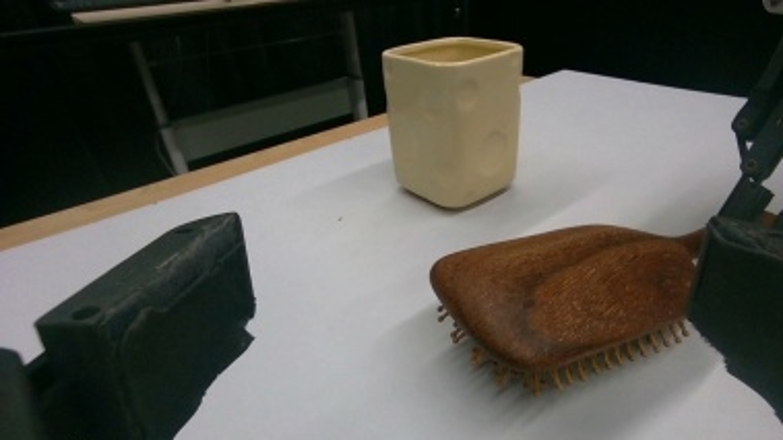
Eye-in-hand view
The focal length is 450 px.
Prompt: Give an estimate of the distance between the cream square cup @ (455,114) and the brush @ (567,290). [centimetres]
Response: 15 cm

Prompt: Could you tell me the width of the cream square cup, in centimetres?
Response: 10 cm

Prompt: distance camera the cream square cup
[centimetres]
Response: 30 cm

